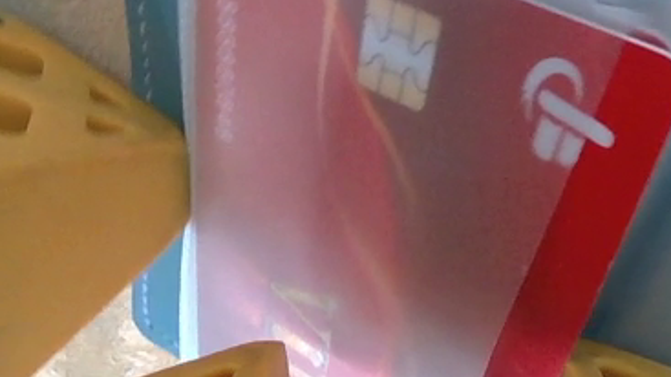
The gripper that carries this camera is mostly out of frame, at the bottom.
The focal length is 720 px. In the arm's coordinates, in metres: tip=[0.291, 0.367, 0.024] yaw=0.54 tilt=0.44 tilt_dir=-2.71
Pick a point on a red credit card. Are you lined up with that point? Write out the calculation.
Red credit card: at (381, 209)
Where the gripper would land: (417, 372)
Offset right in the image ≈ -0.003 m
Offset up in the image ≈ 0.025 m
Image right, in the arm's axes = (cos(yaw), sin(yaw)) = (cos(0.54), sin(0.54)) = (0.858, 0.514)
Image up, in the arm's axes = (-sin(yaw), cos(yaw)) = (-0.514, 0.858)
Move = offset right * image right + offset up * image up = -0.003 * (0.858, 0.514) + 0.025 * (-0.514, 0.858) = (-0.015, 0.020) m
Goal = tip + move = (0.291, 0.367) + (-0.015, 0.020) = (0.276, 0.387) m
Length of the move = sqrt((-0.015)^2 + 0.020^2) = 0.025 m
Lined up (within 0.02 m)? 0.025 >= 0.02, so no
